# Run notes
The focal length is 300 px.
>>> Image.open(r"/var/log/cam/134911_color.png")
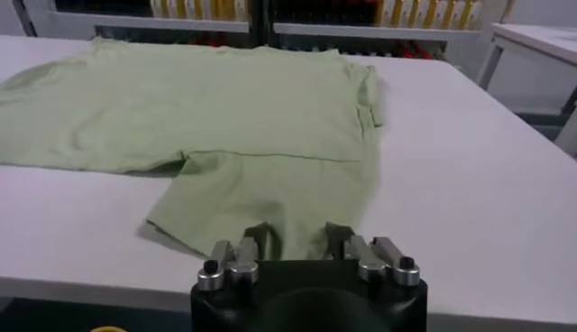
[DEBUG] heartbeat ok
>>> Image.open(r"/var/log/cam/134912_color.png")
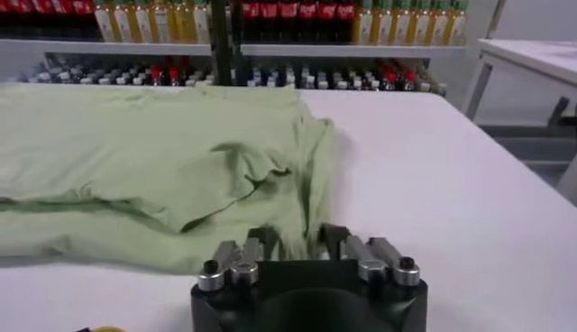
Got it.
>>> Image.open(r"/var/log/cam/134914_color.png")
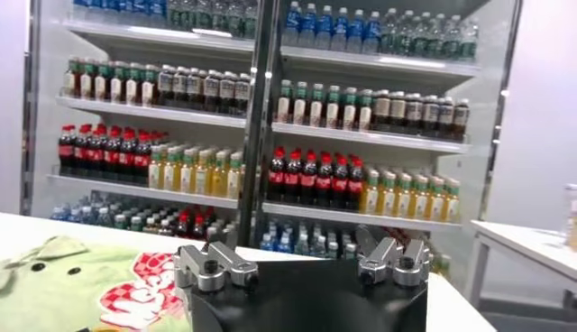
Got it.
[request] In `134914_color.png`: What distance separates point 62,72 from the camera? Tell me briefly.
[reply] About 139.0 centimetres.
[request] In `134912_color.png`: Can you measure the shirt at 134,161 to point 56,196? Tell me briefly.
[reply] Estimated: 7.4 centimetres.
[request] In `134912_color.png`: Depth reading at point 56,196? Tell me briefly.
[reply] Point 56,196 sits about 25.8 centimetres away.
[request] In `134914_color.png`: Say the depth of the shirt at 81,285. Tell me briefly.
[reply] I'd say 36.8 centimetres.
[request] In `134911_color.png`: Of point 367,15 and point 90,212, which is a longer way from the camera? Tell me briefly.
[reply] Point 367,15, by depth.
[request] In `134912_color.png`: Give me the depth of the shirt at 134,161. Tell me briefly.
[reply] The camera is 31.1 centimetres from the shirt at 134,161.
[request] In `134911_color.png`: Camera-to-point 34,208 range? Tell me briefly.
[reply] About 22.4 centimetres.
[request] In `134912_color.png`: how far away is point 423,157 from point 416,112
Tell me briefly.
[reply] Looks like 13.6 centimetres.
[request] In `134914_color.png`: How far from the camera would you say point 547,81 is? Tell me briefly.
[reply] It's about 186.3 centimetres away.
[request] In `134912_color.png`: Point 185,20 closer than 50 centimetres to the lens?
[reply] no
